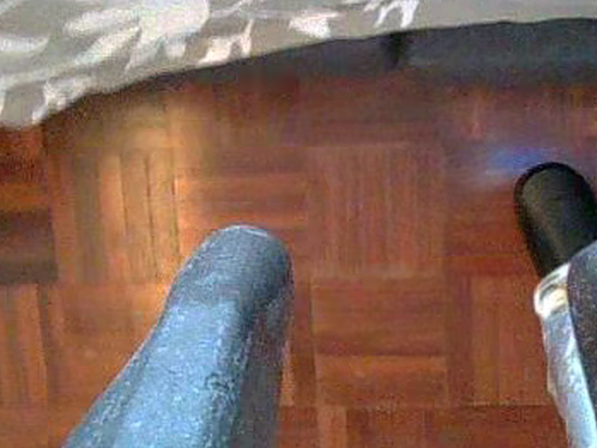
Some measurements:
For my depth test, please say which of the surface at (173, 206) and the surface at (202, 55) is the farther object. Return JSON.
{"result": "surface at (173, 206)"}
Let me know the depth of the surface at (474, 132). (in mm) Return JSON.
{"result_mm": 633}
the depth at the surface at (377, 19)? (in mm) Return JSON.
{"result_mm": 346}
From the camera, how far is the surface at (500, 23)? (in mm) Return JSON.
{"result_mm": 343}
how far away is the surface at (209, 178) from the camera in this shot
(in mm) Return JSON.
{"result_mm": 691}
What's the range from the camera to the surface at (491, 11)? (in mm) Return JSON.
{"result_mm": 314}
